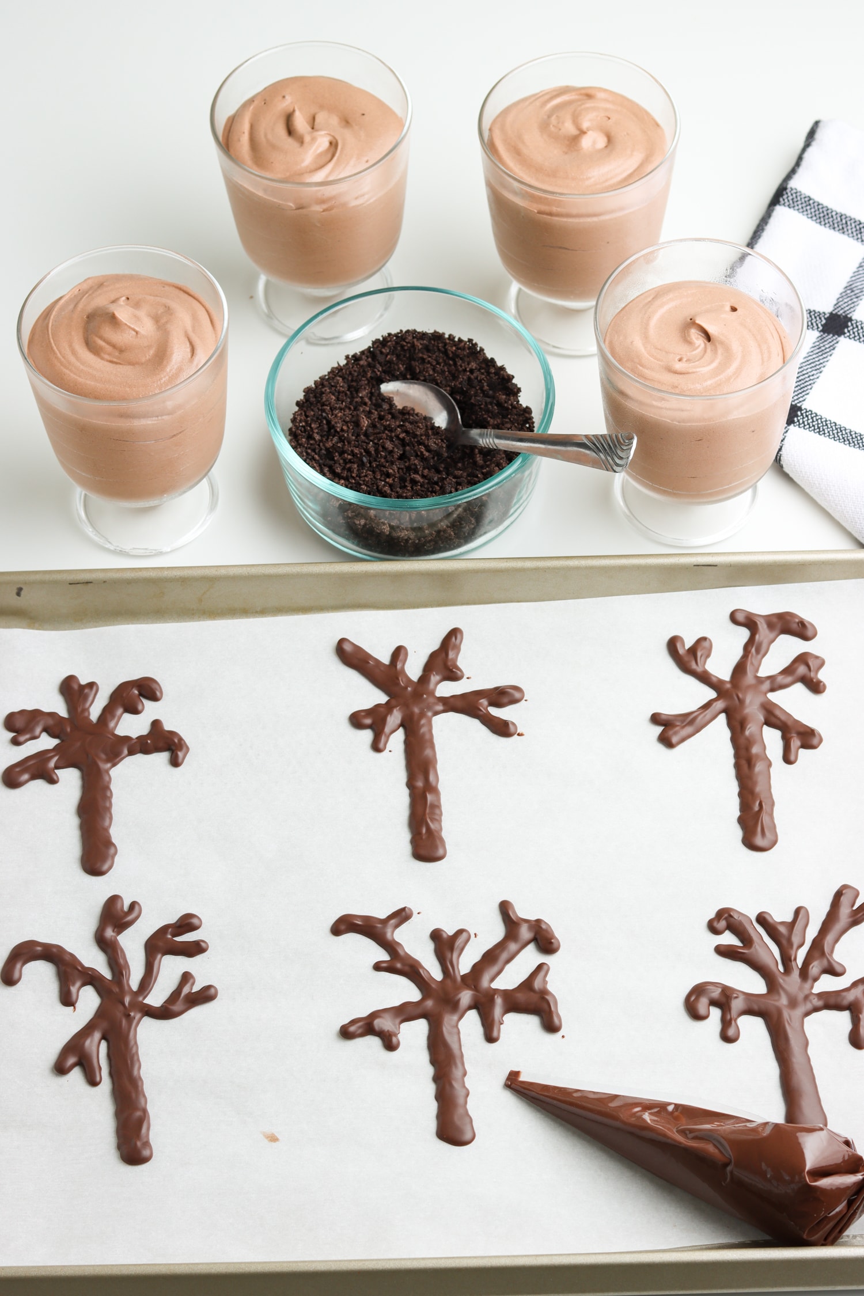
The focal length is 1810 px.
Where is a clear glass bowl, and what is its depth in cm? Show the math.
Pixel: (409, 515)
Edge pixels: (378, 556), (443, 289)
Size in the image = sqrt((443 - 378)^2 + (556 - 289)^2) = 275 px
Actual size: about 11.1 cm
Depth = focal length * actual size / size in the image = 1810 * 11.1 / 275 = 73.1 cm
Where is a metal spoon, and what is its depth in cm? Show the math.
Pixel: (513, 441)
Edge pixels: (381, 389), (627, 462)
Size in the image = sqrt((627 - 381)^2 + (462 - 389)^2) = 257 px
Actual size: about 10.0 cm
Depth = focal length * actual size / size in the image = 1810 * 10.0 / 257 = 70.4 cm
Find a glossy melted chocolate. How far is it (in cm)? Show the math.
Pixel: (455, 999)
Edge pixels: (439, 1137), (501, 901)
Size in the image = sqrt((501 - 439)^2 + (1137 - 901)^2) = 244 px
Actual size: about 8.7 cm
Depth = focal length * actual size / size in the image = 1810 * 8.7 / 244 = 64.5 cm
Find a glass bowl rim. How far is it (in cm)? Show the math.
Pixel: (381, 499)
Edge pixels: (269, 429), (552, 393)
Size in the image = sqrt((552 - 269)^2 + (429 - 393)^2) = 285 px
Actual size: about 11.1 cm
Depth = focal length * actual size / size in the image = 1810 * 11.1 / 285 = 70.5 cm
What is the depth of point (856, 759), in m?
0.690
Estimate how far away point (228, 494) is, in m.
0.757
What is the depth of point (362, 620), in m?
0.717
